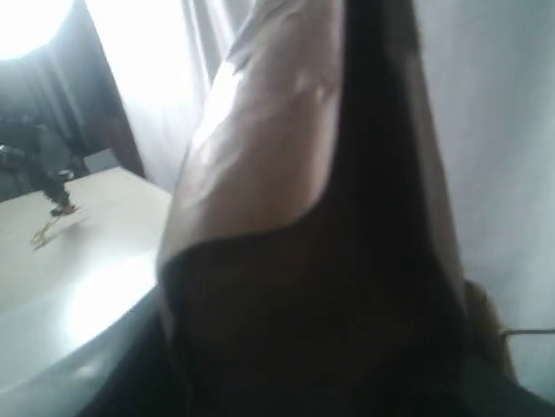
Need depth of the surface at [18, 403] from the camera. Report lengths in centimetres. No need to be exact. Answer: Approx. 6 centimetres.
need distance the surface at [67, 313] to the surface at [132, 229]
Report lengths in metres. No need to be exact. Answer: Approx. 0.45 metres.
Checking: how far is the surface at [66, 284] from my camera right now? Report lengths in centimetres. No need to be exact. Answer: Approx. 114 centimetres.
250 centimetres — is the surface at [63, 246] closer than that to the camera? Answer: Yep.
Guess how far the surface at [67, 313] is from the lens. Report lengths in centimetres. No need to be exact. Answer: Approx. 99 centimetres.
